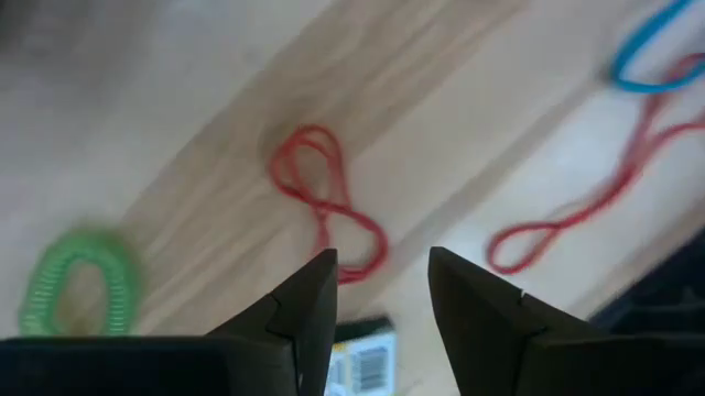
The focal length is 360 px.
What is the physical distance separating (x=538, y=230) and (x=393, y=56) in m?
0.12

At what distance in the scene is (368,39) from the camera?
0.12m

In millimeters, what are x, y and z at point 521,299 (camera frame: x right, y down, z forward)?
(33, 20, 71)

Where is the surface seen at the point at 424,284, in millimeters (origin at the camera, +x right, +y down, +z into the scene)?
(35, 41, 177)

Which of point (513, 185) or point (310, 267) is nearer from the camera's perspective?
point (310, 267)

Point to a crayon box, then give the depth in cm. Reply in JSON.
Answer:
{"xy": [361, 358], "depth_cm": 17.3}

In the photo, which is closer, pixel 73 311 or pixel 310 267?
pixel 310 267

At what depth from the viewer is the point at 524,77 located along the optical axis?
0.14m

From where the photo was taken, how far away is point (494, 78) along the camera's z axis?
0.14m

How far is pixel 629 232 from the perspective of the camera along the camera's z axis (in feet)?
0.66

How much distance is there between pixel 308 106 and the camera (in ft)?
0.41

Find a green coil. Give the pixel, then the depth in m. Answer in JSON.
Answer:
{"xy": [80, 283], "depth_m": 0.132}

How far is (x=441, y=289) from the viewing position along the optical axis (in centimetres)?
9.4

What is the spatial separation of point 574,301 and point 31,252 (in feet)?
0.88

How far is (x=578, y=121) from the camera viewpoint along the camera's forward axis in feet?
0.52

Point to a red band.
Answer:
(326, 204)

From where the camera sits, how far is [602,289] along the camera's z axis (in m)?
0.22

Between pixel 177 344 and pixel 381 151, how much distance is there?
11.5 cm

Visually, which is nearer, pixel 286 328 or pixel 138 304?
pixel 286 328
